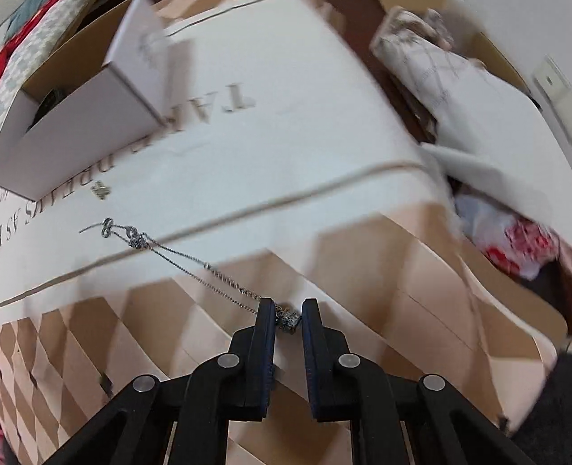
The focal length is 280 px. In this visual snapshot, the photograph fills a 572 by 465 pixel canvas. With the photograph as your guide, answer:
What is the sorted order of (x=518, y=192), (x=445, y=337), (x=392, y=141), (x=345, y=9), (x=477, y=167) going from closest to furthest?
(x=445, y=337)
(x=392, y=141)
(x=518, y=192)
(x=477, y=167)
(x=345, y=9)

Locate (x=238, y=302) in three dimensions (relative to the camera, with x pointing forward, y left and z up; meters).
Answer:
(0.140, 0.025, -0.037)

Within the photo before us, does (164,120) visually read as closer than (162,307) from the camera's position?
No

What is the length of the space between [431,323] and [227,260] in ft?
0.364

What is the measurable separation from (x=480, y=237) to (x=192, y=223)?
540 mm

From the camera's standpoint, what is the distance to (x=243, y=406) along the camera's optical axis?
0.062 meters

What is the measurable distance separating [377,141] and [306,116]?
47 millimetres

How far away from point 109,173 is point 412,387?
0.227 m

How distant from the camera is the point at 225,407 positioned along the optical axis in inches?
2.43

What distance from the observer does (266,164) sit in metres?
0.157

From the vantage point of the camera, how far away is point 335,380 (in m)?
0.071

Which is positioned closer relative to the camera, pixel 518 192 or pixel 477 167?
pixel 518 192

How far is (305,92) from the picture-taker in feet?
0.544

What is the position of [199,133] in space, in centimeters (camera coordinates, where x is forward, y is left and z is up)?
(17.1, 5.8, 6.7)

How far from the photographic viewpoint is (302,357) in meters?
0.128

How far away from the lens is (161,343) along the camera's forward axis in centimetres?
14.2

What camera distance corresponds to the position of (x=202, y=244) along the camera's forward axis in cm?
15.2
